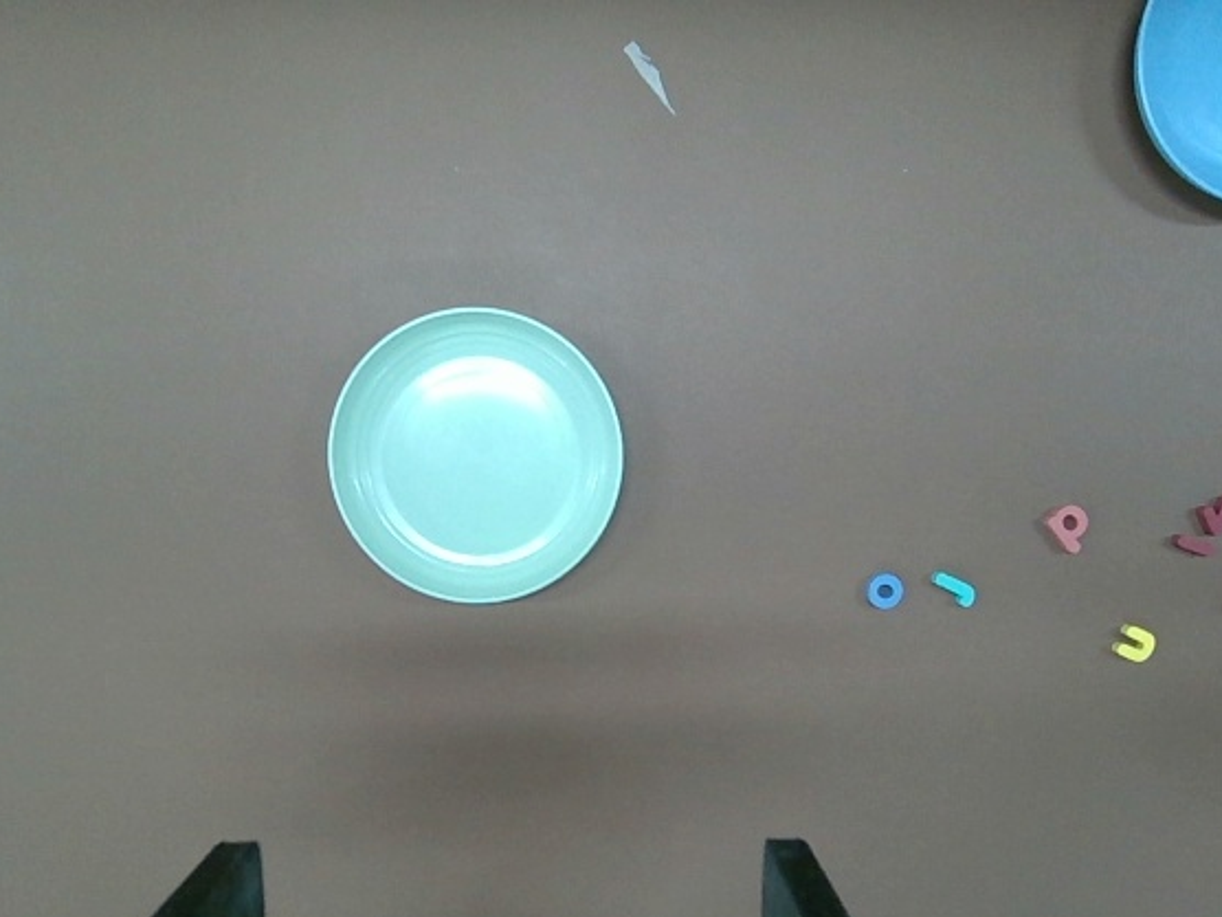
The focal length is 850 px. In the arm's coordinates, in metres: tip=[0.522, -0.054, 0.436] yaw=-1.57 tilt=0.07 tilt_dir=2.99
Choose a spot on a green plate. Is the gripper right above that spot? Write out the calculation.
Green plate: at (475, 458)
Spot straight below the gripper: (560, 531)
Offset right in the image ~ -0.058 m
Offset up in the image ~ 0.052 m
Image right, in the arm's axes = (cos(yaw), sin(yaw)) = (cos(-1.57), sin(-1.57)) = (0.001, -1.000)
Image up, in the arm's axes = (-sin(yaw), cos(yaw)) = (1.000, 0.001)
Move = offset right * image right + offset up * image up = -0.058 * (0.001, -1.000) + 0.052 * (1.000, 0.001) = (0.052, 0.058) m
Target = tip + move = (0.522, -0.054) + (0.052, 0.058) = (0.574, 0.004) m
Length of the move = sqrt(0.052**2 + 0.058**2) = 0.078 m
Lined up (within 0.02 m)? 0.078 >= 0.02, so no
